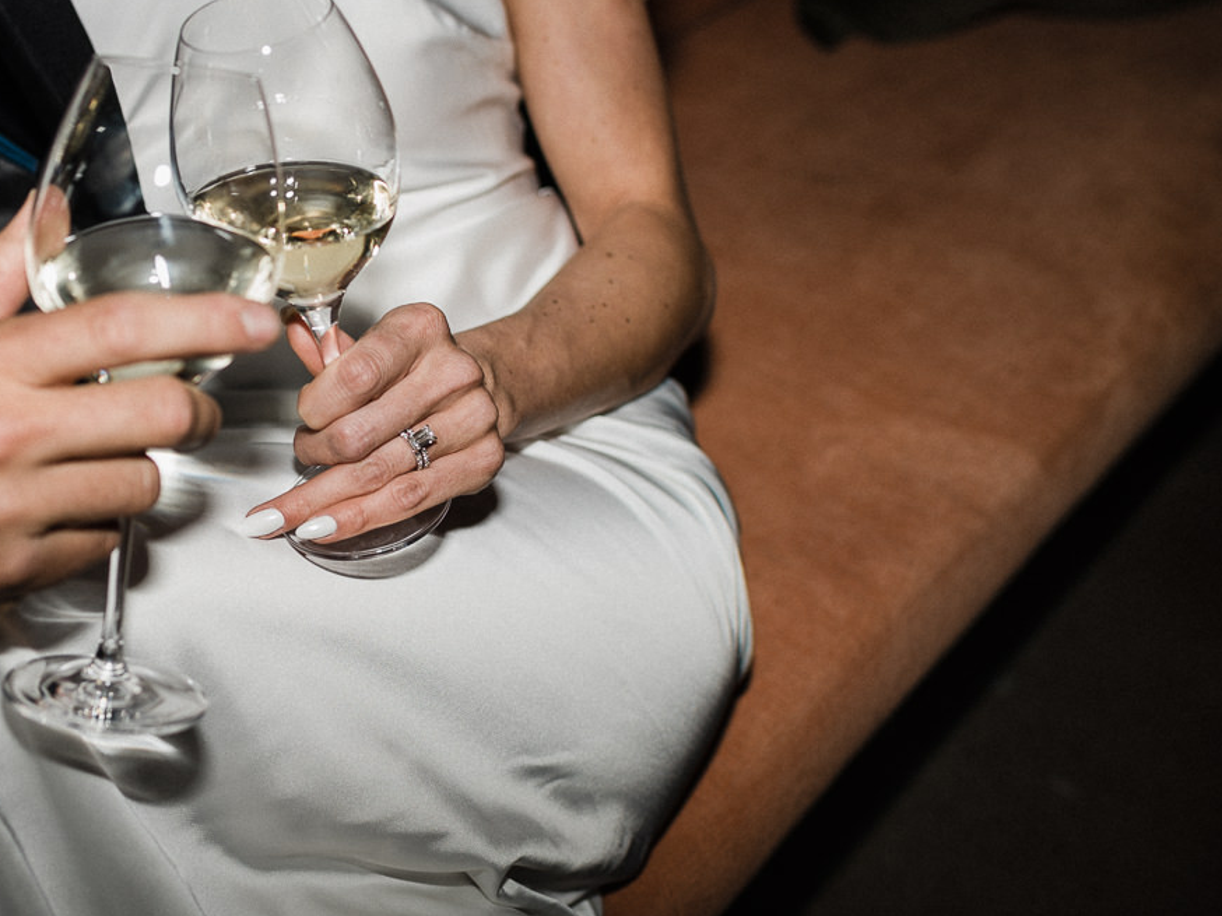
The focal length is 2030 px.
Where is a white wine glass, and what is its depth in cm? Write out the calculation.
Location: (148, 252)
Endpoints: (105, 737), (161, 63)
Span in the image = √((161 − 105)² + (737 − 63)²) = 676 px
Real span ≈ 20.8 cm
Depth = focal length × real span ÷ span in the image = 2030 × 20.8 ÷ 676 = 62.5 cm
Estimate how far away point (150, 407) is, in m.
0.573
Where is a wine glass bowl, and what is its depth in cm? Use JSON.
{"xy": [308, 136], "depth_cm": 67.5}
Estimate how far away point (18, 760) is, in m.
0.688
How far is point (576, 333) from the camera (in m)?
0.873
